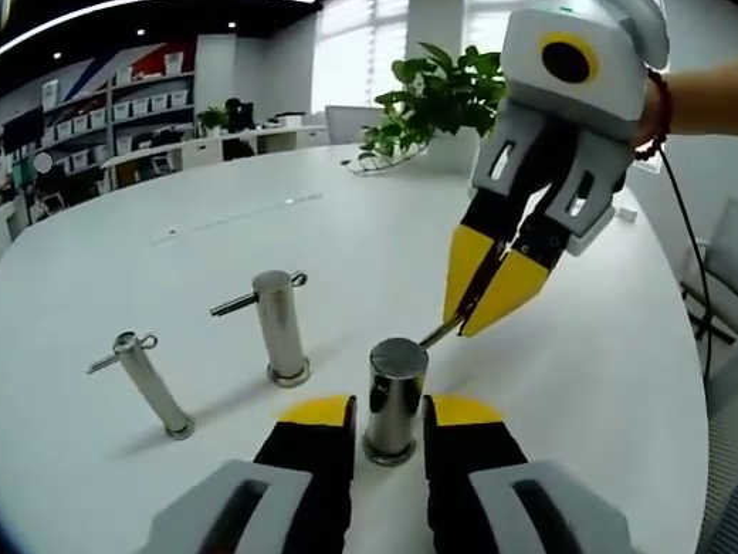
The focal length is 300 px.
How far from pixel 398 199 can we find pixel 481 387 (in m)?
0.375

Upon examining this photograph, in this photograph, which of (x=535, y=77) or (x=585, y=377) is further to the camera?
(x=585, y=377)

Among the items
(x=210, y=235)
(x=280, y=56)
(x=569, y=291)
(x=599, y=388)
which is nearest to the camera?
(x=599, y=388)

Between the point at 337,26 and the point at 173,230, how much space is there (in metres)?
4.328

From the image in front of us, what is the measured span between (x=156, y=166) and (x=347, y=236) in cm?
422.1

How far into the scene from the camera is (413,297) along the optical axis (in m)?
0.243

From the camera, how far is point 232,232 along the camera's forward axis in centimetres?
35.3

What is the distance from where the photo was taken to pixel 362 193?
20.00 inches

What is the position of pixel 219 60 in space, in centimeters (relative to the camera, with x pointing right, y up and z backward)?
(-261.3, 361.5, -365.2)

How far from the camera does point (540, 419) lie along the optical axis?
0.448 ft

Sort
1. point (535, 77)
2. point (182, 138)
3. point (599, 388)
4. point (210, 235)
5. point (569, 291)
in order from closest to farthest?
point (535, 77), point (599, 388), point (569, 291), point (210, 235), point (182, 138)

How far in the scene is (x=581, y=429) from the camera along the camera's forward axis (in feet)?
0.409

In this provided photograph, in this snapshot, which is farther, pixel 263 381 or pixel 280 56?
pixel 280 56

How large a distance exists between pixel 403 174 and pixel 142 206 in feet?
1.952

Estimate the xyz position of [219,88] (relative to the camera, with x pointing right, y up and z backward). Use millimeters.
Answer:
(-2592, 3133, -3904)

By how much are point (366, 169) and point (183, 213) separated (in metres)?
0.423

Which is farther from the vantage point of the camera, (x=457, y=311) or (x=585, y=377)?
(x=585, y=377)

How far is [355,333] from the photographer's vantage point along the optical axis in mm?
204

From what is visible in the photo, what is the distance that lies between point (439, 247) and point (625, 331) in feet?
0.712

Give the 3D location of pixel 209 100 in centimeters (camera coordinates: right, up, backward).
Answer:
(-271.9, 289.9, -387.4)

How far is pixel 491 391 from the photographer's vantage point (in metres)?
0.159

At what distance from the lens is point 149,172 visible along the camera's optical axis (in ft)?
10.587

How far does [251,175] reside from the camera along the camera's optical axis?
2.164ft
